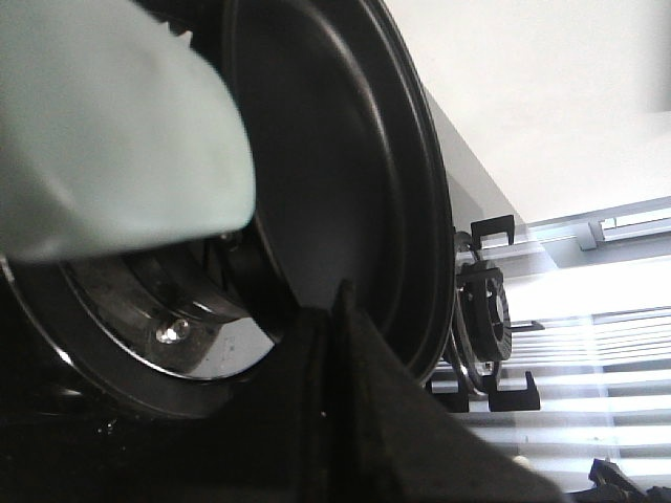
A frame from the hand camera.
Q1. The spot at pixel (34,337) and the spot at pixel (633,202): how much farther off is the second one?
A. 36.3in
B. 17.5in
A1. A.

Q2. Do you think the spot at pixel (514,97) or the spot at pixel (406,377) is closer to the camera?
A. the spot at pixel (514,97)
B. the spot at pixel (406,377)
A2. B.

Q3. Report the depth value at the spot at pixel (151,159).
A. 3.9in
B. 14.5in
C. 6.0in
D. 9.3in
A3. A.

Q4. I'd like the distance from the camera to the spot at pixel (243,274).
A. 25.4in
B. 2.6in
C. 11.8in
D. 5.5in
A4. D.

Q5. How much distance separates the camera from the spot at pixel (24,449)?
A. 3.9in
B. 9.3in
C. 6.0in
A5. C.

